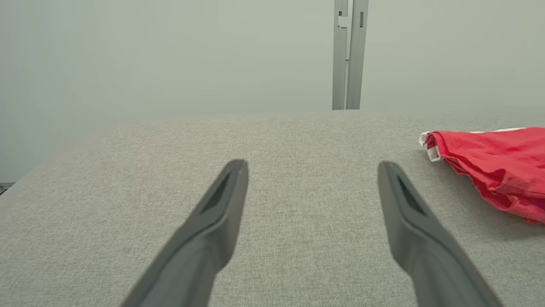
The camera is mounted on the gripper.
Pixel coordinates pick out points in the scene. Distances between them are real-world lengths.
[request] How far is point [310, 150] away from point [179, 62]?
[reply] 56.0 cm
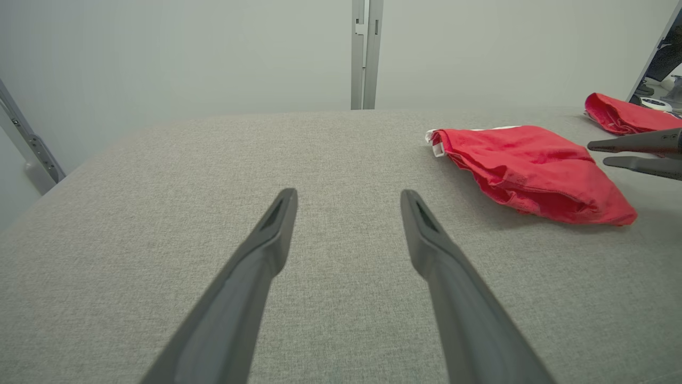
[request] How far is point [539, 216] away from point [159, 98]?
[reply] 93.0 cm
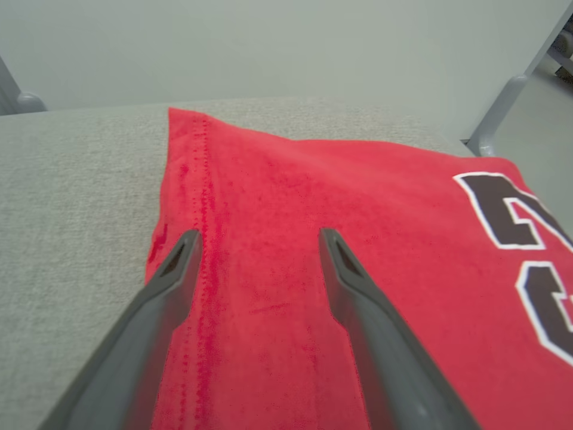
[request] How far is point [310, 106] away from point [387, 42]?
[reply] 36.3 cm
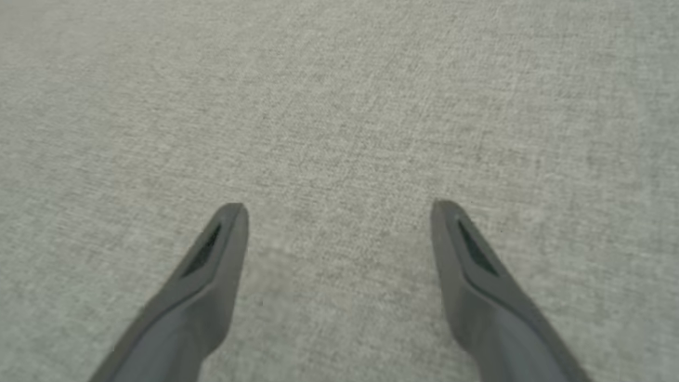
[request] How far is point [608, 375] away from point [515, 93]?
[reply] 8.6 cm
